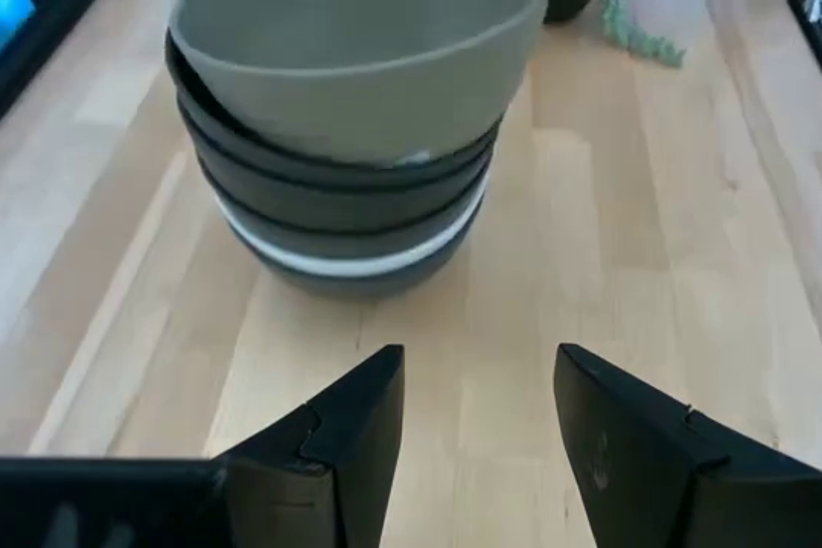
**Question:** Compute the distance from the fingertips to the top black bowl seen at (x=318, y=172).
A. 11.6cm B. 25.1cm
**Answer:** A

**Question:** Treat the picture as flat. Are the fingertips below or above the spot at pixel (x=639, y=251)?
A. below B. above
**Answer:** A

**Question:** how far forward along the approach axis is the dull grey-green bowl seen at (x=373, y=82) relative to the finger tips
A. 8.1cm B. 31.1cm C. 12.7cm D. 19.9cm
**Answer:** A

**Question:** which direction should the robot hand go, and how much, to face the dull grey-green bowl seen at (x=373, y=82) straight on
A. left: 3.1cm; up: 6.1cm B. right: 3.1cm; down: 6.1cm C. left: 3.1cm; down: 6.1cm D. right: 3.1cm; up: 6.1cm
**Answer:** A

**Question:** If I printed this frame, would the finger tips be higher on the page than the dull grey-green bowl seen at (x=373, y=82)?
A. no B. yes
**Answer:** A

